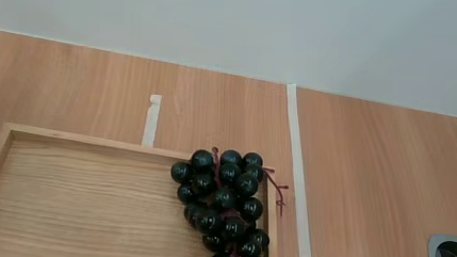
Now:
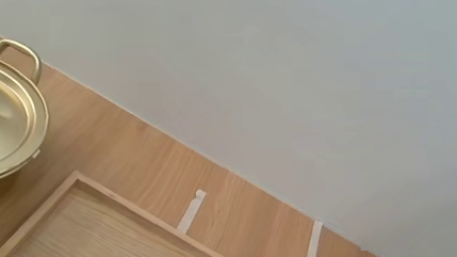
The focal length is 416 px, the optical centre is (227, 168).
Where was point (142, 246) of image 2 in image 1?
[109, 175]
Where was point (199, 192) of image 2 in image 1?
[154, 97]
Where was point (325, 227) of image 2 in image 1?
[300, 87]
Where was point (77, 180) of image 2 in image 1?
[11, 132]
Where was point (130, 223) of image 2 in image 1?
[88, 155]
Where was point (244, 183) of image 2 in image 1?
[200, 72]
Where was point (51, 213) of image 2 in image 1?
out of view
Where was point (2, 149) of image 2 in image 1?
out of view
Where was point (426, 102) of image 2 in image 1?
out of view
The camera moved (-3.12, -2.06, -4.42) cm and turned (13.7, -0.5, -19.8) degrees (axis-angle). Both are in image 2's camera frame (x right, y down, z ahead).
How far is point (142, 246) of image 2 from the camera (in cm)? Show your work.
Match in image 1: (109, 175)
Lens distortion: small
With the camera's turn undone = (109, 175) rotated by (-13.7, 0.5, 19.8) degrees = (98, 233)
Disparity in x = 98 − 142 = -44 px
Pixels from centre = 98 − 227 = -129 px
Depth = (focal length × move right − pixels from centre × move ahead) / disparity = (416 × (-3.12) − (-129) × (-4.42)) / (-44) = (-1297.92 − 570.18) / (-44) = -1868.1 / (-44) = 42.5 cm
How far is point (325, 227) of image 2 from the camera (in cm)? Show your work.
Match in image 1: (300, 87)
Lens distortion: small
With the camera's turn undone = (300, 87) rotated by (-13.7, 0.5, 19.8) degrees = (309, 215)
Disparity in x = 309 − 325 = -16 px
Pixels from centre = 309 − 227 = 82 px
Depth = (focal length × move right − pixels from centre × move ahead) / disparity = (416 × (-3.12) − 82 × (-4.42)) / (-16) = (-1297.92 − (-362.44)) / (-16) = -935.48 / (-16) = 58.5 cm
